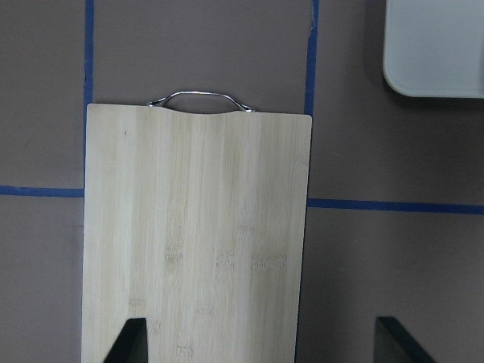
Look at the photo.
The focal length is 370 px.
What is the separation between the fingertips and the bamboo cutting board located at <195, 196>? -> around 25.8 centimeters
